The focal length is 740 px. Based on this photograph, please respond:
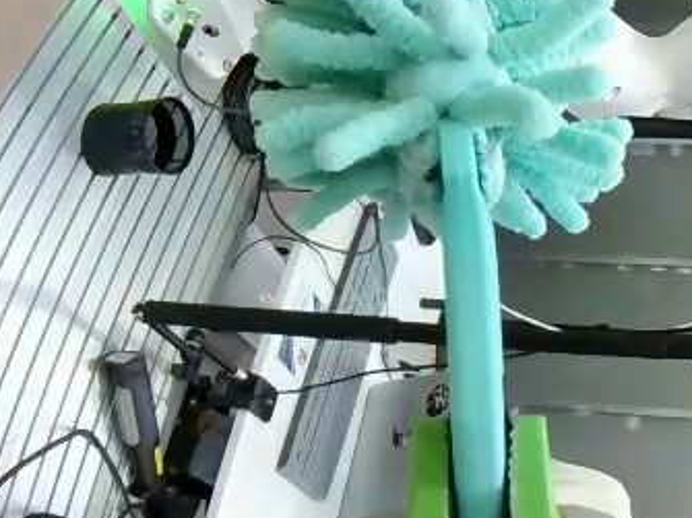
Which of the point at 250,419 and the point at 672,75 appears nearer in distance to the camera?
the point at 672,75

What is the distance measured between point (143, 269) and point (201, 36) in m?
0.290

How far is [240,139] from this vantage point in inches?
41.07

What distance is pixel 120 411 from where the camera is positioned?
82.8 cm

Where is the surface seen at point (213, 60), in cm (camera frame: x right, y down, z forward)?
(-17.4, -25.2, 92.8)

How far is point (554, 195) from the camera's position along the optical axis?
0.151 metres

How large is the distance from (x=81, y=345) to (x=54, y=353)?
4.1 centimetres

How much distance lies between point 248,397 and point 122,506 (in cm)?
20.5

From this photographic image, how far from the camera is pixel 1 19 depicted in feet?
1.678

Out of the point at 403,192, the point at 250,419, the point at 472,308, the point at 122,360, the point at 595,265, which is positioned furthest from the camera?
the point at 595,265

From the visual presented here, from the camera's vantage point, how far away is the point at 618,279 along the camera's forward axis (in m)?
2.819

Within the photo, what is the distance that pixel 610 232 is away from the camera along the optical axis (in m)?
2.933

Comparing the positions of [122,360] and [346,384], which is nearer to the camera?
[122,360]

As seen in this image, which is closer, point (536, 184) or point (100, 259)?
point (536, 184)

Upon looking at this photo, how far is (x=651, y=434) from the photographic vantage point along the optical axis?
2447mm

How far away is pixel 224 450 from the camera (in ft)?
3.061

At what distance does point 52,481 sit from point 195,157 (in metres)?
0.446

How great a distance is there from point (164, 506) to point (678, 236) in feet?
8.272

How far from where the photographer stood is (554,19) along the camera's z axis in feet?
0.464

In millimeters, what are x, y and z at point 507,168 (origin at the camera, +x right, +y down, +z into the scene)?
(32, -19, 148)

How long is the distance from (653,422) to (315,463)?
1.853 m

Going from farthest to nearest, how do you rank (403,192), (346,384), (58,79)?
(346,384)
(58,79)
(403,192)

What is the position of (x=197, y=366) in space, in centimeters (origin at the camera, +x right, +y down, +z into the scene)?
(-18.7, 13.1, 91.0)
